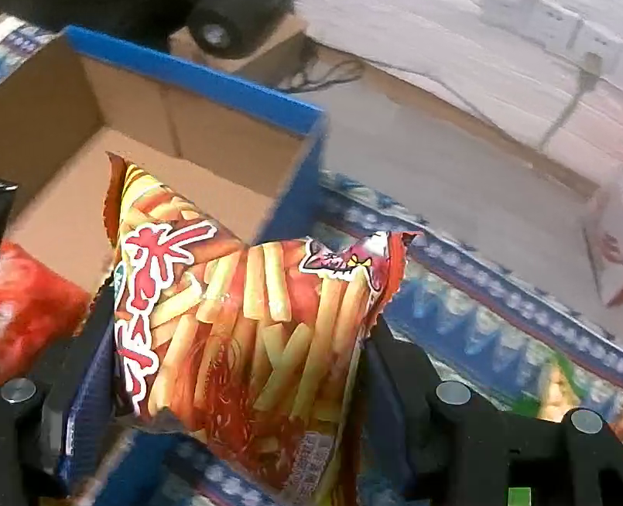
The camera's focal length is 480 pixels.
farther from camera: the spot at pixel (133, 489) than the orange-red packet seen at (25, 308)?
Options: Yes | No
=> No
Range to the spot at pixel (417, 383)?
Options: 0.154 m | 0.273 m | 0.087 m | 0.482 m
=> 0.087 m
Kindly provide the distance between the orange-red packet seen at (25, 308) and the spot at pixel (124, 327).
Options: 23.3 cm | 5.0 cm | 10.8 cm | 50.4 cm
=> 23.3 cm
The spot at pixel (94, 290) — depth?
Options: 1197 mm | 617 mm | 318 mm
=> 318 mm
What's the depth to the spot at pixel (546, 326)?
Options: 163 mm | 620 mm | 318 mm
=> 318 mm
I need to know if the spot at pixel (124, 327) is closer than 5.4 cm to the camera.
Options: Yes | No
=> No
